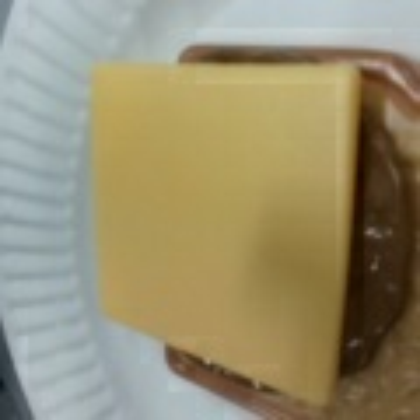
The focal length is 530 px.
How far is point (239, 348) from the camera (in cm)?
11.1
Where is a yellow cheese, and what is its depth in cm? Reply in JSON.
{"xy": [222, 197], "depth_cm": 10.5}
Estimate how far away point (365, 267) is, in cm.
10.1
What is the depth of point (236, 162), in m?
0.102
